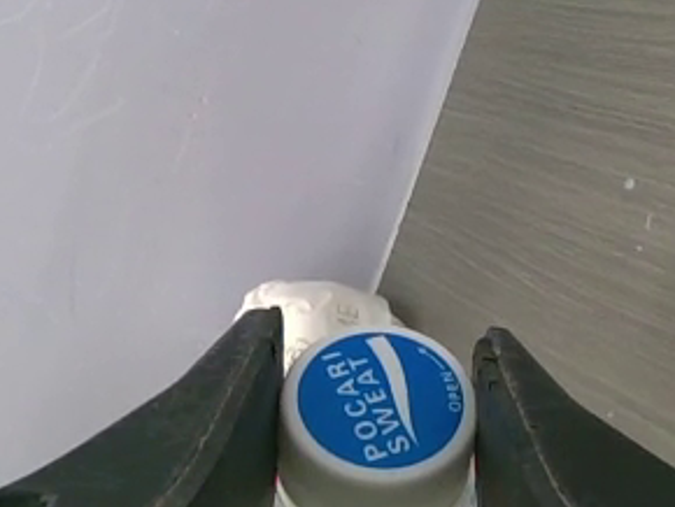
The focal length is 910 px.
Estimate how far from the lens the white-blue cap at (x=378, y=408) is.
13.0 centimetres.
Report the point-to-point distance between the spot at pixel (x=382, y=322) and the white-blue cap at (x=378, y=408).
Estimated: 55.7 centimetres.
Give me the depth of the spot at pixel (x=208, y=61).
Maybe 71.3 centimetres.
depth from camera for the spot at pixel (x=576, y=105)
Roughly 61.1 centimetres from the viewpoint.
Measure the spot at pixel (x=275, y=112) to the spot at pixel (x=576, y=105), straight line.
About 25.7 centimetres, straight-line.
What's the distance from my viewpoint to the spot at pixel (x=124, y=256)?
The depth is 73.2 centimetres.
